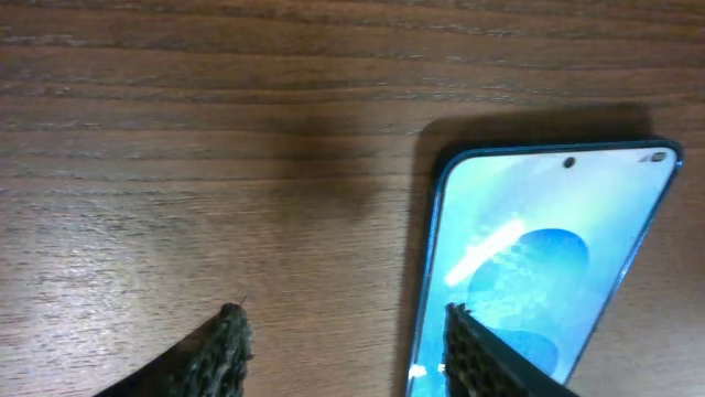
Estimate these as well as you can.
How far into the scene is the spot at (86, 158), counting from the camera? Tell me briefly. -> About 9 cm from the camera.
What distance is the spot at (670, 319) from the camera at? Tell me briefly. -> Approximately 17 cm.
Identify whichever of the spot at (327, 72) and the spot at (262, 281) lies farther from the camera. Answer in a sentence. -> The spot at (262, 281) is more distant.
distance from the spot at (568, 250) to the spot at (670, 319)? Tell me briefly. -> Approximately 10 cm.
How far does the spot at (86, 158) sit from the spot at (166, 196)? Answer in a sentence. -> I get 2 cm.
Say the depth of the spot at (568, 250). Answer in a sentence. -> The spot at (568, 250) sits about 12 cm away.
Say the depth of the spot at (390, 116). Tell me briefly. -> Depth: 10 cm.
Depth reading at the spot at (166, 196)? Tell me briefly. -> Roughly 10 cm from the viewpoint.
